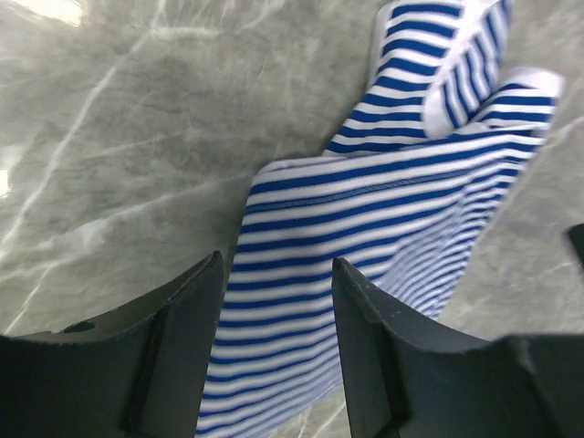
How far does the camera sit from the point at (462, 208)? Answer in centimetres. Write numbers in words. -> twenty-three centimetres
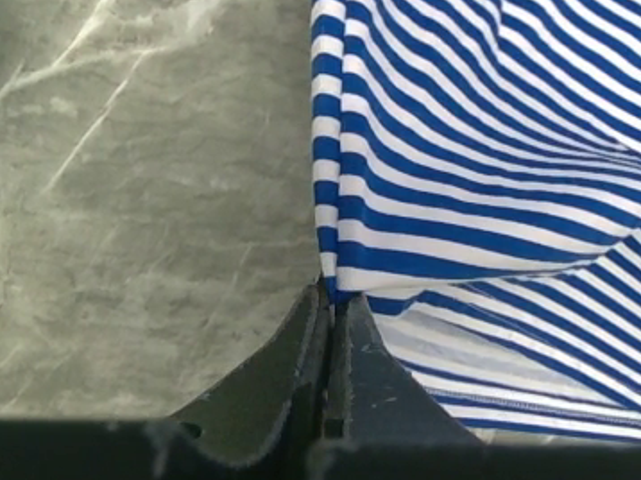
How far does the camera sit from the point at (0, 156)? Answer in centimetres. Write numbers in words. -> twenty-four centimetres
